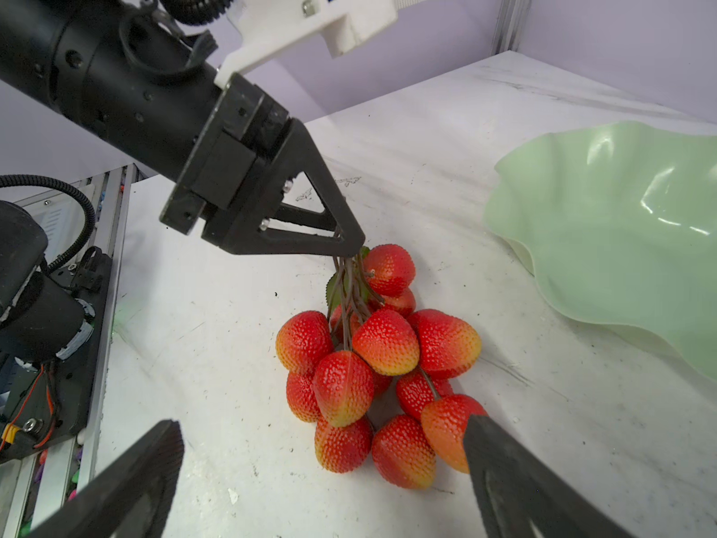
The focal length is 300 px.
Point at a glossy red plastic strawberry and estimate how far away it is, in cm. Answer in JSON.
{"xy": [304, 344], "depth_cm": 19.1}
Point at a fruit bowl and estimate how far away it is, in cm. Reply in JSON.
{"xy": [618, 208], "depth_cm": 28.5}
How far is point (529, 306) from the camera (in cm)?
25.3
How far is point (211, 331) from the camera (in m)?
0.286
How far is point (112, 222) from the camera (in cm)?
42.3
